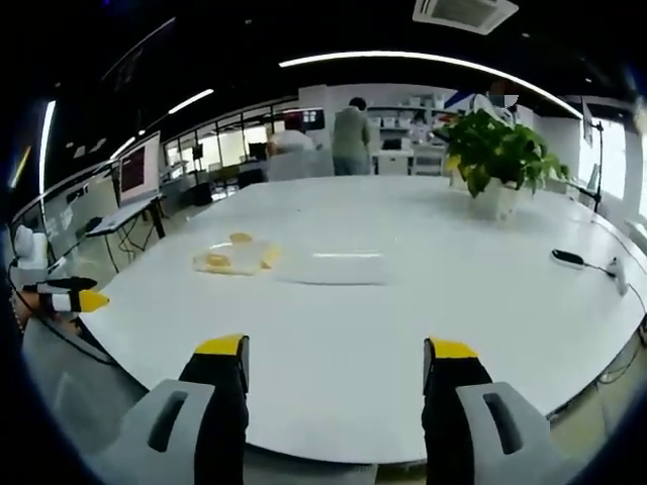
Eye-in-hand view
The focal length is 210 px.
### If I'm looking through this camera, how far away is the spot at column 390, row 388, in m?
0.169

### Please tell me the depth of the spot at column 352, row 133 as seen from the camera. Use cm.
232.8

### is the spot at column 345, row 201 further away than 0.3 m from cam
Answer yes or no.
Yes

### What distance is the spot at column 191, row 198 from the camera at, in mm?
4255

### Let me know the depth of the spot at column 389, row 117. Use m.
4.660

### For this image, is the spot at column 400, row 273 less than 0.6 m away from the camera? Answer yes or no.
Yes

